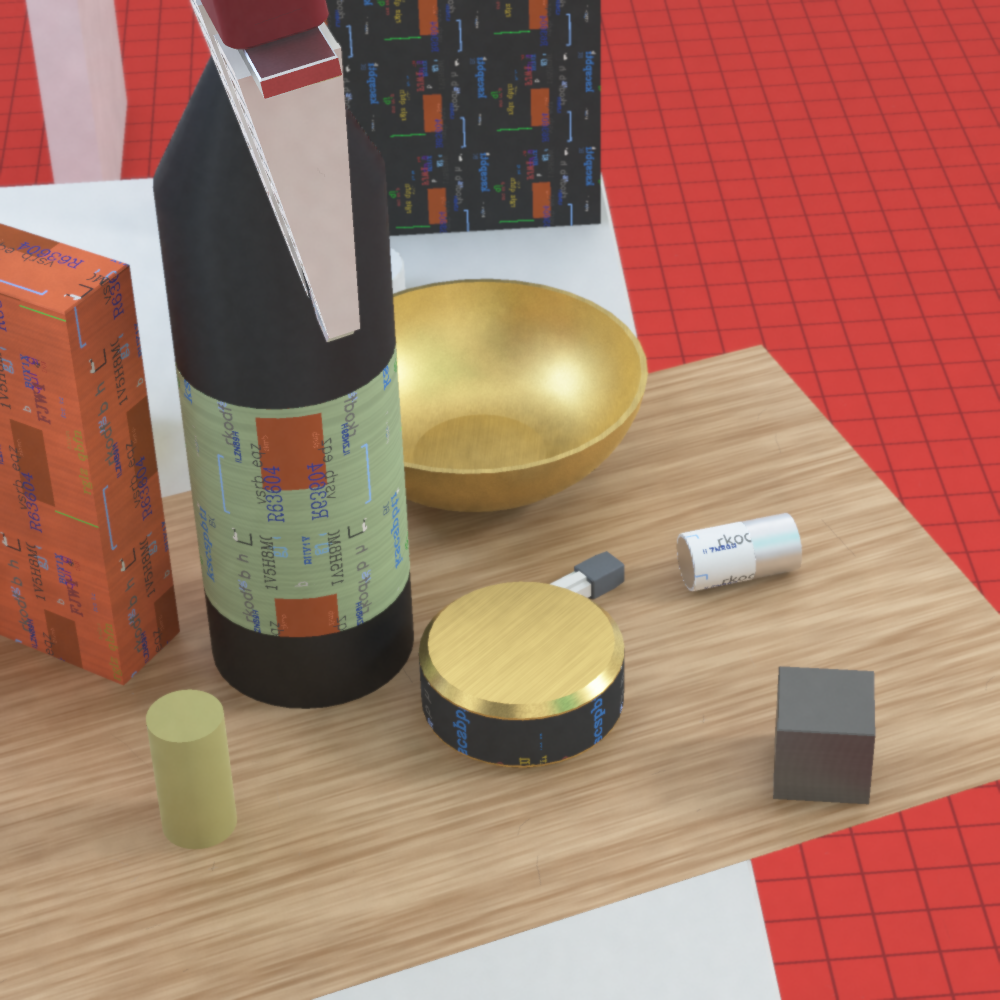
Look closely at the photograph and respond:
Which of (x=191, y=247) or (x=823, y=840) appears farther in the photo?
(x=823, y=840)

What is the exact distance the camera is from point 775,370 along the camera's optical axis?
1230 millimetres

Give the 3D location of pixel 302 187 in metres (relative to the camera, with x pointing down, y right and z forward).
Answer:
(-0.085, -0.053, 0.669)

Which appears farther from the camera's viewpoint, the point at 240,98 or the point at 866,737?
the point at 866,737

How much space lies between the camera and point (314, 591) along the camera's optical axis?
3.288 feet

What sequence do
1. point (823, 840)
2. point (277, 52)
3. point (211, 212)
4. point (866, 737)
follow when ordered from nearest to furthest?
point (277, 52) → point (211, 212) → point (866, 737) → point (823, 840)

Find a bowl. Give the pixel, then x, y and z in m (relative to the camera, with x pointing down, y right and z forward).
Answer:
(509,391), at (-0.053, 0.005, 1.207)

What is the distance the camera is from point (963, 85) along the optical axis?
2.979m

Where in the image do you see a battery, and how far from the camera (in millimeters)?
[739, 551], 1083 millimeters

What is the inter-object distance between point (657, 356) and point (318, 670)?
154.4cm

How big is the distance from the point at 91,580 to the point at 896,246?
1.802 metres

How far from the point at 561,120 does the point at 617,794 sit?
44.3cm

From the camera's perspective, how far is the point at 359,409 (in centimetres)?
96.1

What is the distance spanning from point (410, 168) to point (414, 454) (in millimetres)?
208

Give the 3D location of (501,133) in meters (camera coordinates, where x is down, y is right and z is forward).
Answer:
(-0.194, 0.001, 1.305)

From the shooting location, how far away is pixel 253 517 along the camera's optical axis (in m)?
0.981

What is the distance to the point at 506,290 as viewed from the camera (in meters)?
1.206

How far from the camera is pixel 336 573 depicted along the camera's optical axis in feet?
3.281

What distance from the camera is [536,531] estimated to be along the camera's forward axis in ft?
3.715
